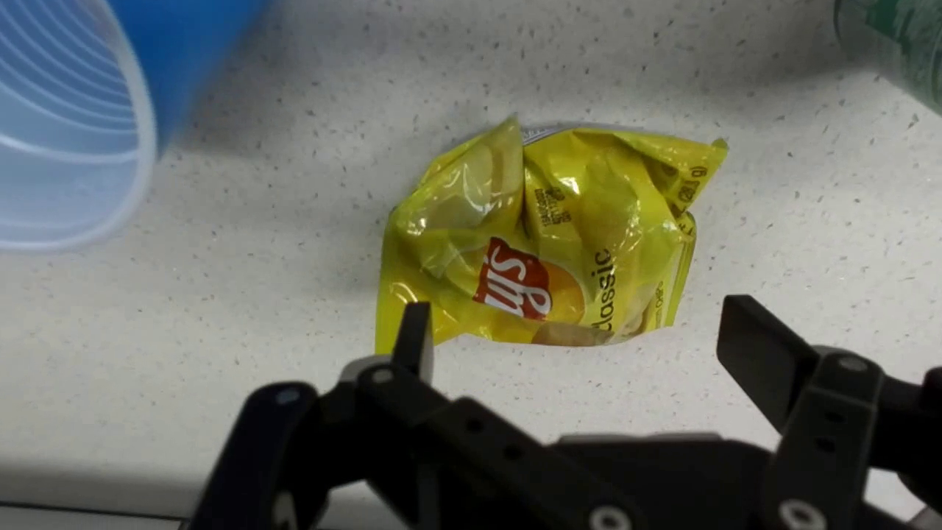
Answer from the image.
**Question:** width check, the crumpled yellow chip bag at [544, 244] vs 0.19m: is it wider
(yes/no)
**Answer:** No.

